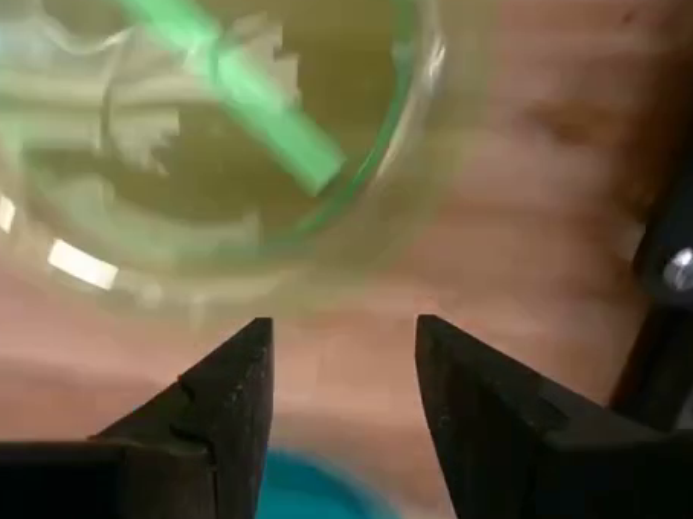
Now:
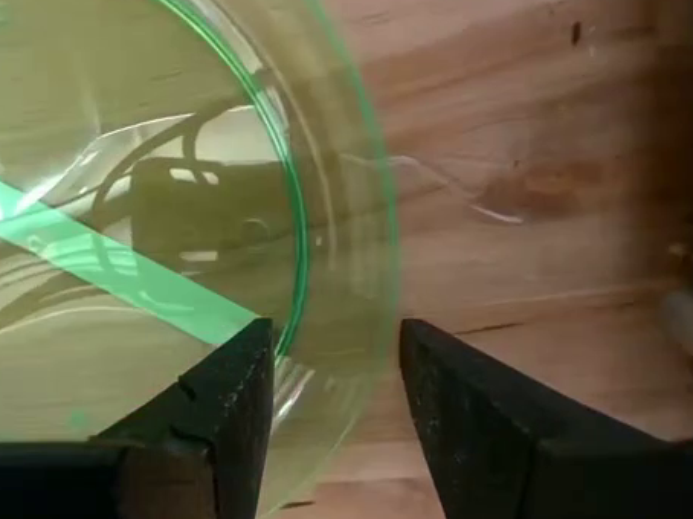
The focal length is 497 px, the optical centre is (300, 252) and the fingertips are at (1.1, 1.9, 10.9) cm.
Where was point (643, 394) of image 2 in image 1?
[581, 289]
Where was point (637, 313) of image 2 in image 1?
[594, 229]
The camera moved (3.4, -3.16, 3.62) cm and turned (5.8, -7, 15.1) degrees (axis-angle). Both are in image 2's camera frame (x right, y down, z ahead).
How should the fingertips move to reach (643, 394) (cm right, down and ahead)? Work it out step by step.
In image 1: (581, 289)
Lens distortion: small
With the camera's turn undone = (581, 289) rotated by (-5.8, 7, -15.1) degrees = (676, 255)
Parallax in y = 255 - 394 = -139 px
Pixels from centre = 255 - 252 = 3 px
Depth = (focal length * move down - pixels from centre * move ahead) / parallax = (497 * (-3.16) - 3 * 3.62) / (-139) = (-1570.52 - 10.86) / (-139) = -1581.38 / (-139) = 11.4 cm
Right of the camera = (x - centre x) * depth / focal length = (643 - 300) * 11.4 / 497 = 7.9 cm
Down from the camera = (y - centre y) * depth / focal length = (394 - 252) * 11.4 / 497 = 3.3 cm
Offset = (right, down, depth) - fingertips = (7.9, 3.3, 11.4) - (1.1, 1.9, 10.9) = (6.8, 1.4, 0.5) cm
If I closed now, would that point be between the fingertips? no
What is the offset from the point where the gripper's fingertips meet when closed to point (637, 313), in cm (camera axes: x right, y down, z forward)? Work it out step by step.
In image 1: (594, 229)
Lens distortion: small
With the camera's turn undone = (594, 229) rotated by (-5.8, 7, -15.1) degrees = (668, 189)
Parallax in y = 189 - 313 = -124 px
Pixels from centre = 189 - 252 = -63 px
Depth = (focal length * move down - pixels from centre * move ahead) / parallax = (497 * (-3.16) - (-63) * 3.62) / (-124) = (-1570.52 - (-228.06)) / (-124) = -1342.46 / (-124) = 10.8 cm
Right of the camera = (x - centre x) * depth / focal length = (637 - 300) * 10.8 / 497 = 7.3 cm
Down from the camera = (y - centre y) * depth / focal length = (313 - 252) * 10.8 / 497 = 1.3 cm
Offset = (right, down, depth) - fingertips = (7.3, 1.3, 10.8) - (1.1, 1.9, 10.9) = (6.2, -0.6, -0.1) cm
If I closed now, would that point be between the fingertips? no
